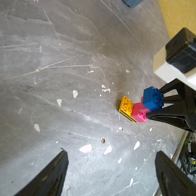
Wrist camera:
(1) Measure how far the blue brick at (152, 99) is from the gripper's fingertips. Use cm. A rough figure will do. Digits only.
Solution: 12
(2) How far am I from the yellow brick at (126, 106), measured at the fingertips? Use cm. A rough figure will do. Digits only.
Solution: 15
